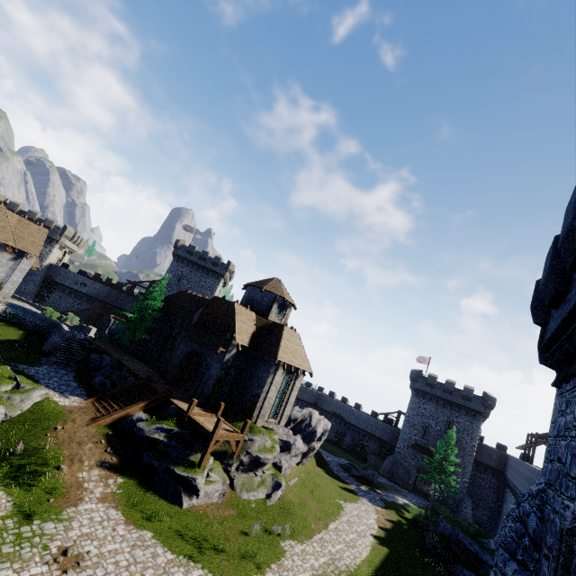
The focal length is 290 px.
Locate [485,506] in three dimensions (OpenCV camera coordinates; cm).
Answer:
(2761, 3050, 4025)

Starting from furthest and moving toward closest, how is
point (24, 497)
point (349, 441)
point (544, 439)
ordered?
point (349, 441) → point (544, 439) → point (24, 497)

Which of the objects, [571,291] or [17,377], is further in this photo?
[17,377]

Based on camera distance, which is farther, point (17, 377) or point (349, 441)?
point (349, 441)

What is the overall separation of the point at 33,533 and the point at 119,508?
3.85m

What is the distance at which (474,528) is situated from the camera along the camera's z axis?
26.1 meters

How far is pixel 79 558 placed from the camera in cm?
1146

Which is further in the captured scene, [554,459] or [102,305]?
[102,305]

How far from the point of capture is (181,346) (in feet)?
90.7

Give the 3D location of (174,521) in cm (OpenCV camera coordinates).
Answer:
(-618, 1268, 1563)

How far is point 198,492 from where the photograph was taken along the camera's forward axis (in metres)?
17.6

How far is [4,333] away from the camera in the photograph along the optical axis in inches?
1062

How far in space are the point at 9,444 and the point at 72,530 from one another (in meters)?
6.65

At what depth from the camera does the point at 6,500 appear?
41.3 feet

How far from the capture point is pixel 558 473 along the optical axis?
23.0ft

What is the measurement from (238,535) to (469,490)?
41172 mm

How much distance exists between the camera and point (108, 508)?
576 inches

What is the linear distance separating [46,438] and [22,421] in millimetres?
1962

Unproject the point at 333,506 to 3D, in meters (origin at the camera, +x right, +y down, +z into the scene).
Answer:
(4.05, 19.44, 25.66)

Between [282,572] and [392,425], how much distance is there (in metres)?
44.6

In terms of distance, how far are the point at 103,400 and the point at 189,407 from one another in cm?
663

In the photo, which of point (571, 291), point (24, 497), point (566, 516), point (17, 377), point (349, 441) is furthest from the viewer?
point (349, 441)

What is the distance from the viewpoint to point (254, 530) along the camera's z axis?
17.2m
